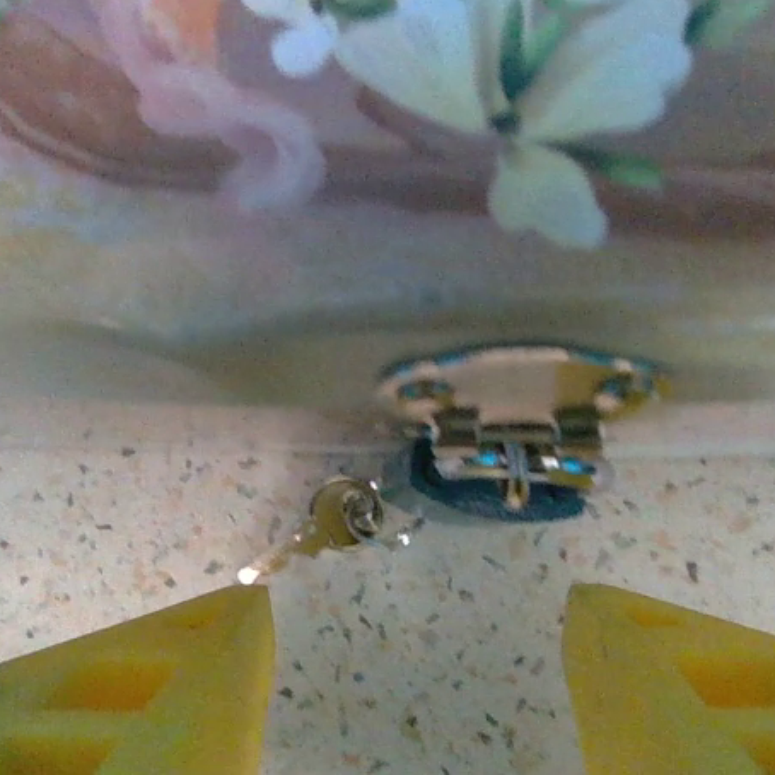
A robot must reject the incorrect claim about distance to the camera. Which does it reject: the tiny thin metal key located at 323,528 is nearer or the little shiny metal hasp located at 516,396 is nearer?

the tiny thin metal key is nearer

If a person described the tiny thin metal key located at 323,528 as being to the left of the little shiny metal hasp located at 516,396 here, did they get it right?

yes

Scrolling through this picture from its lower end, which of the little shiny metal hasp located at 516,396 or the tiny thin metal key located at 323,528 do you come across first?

the tiny thin metal key

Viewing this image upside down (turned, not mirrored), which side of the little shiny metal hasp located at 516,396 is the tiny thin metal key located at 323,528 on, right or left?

right

